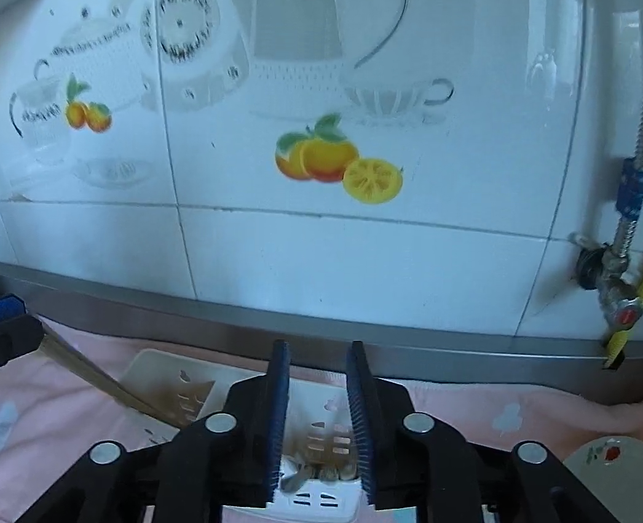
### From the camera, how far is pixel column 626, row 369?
about 0.299 m

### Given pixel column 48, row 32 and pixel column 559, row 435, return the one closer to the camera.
pixel column 48, row 32

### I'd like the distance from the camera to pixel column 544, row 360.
about 0.315 m

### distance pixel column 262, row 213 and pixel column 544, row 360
about 0.302 m

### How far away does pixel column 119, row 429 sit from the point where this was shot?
about 0.357 m

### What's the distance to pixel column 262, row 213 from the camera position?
about 0.319 m

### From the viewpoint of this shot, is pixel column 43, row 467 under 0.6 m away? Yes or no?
yes

